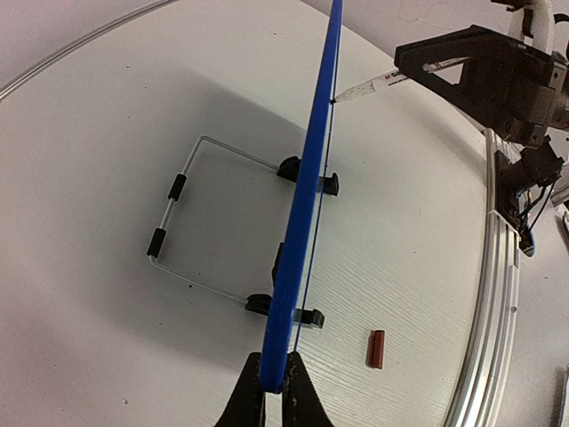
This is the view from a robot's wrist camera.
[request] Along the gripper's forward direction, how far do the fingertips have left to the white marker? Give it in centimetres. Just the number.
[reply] 14.3
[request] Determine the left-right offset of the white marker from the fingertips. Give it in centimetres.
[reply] right 7.8
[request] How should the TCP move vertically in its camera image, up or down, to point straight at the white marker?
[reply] up
